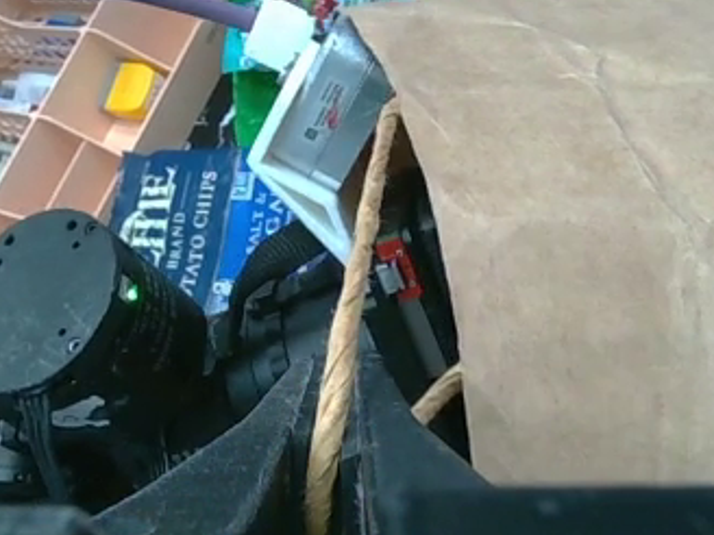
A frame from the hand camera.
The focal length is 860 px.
| the point at (231, 331) depth from viewpoint (millimeters) | 272 |
| depth at the point at (210, 390) (millimeters) | 268 |
| closest to lens, the point at (3, 322) or the point at (279, 218) | point at (3, 322) |
| depth at the point at (79, 255) (millimeters) | 236 |
| straight-line distance the point at (284, 322) to the point at (3, 322) (millimeters) | 81 |
